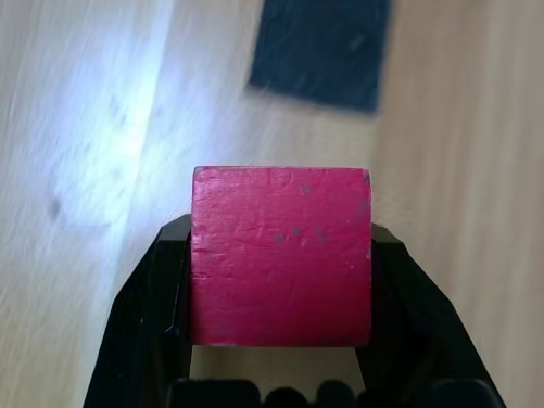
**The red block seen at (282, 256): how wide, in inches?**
My estimate is 1.6in.

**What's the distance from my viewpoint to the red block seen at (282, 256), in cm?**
It's 9.9cm away.

